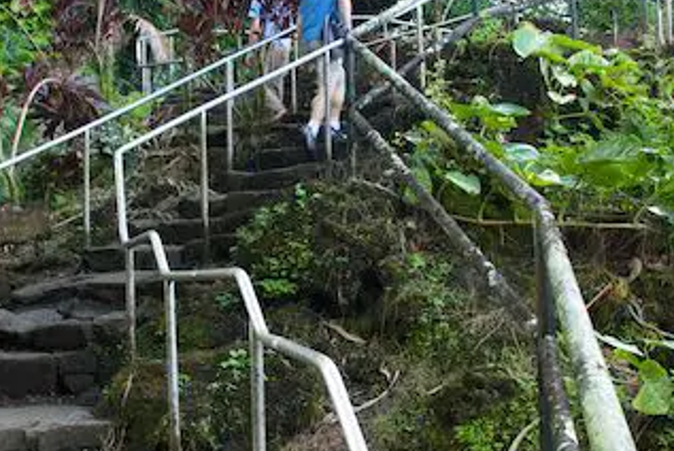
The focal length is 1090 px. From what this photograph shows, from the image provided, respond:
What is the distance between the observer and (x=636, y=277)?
401cm

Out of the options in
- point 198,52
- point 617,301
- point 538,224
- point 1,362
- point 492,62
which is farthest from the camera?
point 198,52

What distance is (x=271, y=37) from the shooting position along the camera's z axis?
7208 mm

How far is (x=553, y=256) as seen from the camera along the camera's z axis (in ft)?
9.21

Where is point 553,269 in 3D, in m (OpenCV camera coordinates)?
(0.54, 0.11, 2.76)

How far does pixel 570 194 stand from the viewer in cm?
424

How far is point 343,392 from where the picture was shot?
8.32 ft

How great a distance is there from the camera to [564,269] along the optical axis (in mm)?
2722

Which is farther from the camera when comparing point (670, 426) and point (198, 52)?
point (198, 52)

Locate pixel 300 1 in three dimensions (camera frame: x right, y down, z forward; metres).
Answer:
(-0.25, -1.51, 7.42)

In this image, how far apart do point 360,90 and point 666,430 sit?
3768 mm

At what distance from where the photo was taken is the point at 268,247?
16.6 feet

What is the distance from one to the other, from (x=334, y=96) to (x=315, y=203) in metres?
1.21

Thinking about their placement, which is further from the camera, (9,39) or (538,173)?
(9,39)

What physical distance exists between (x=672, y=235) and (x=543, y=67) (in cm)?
165

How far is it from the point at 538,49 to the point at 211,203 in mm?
2016

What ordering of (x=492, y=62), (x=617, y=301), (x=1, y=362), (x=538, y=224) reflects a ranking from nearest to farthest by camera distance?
(x=538, y=224) → (x=617, y=301) → (x=1, y=362) → (x=492, y=62)

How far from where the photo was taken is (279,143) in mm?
6902

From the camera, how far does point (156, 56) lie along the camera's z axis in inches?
411

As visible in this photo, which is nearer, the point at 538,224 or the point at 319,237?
the point at 538,224

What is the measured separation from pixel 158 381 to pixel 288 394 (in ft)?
1.79

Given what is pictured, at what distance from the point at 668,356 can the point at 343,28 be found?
3.22 m

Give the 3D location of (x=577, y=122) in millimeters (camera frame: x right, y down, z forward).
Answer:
(1216, -522, 5646)
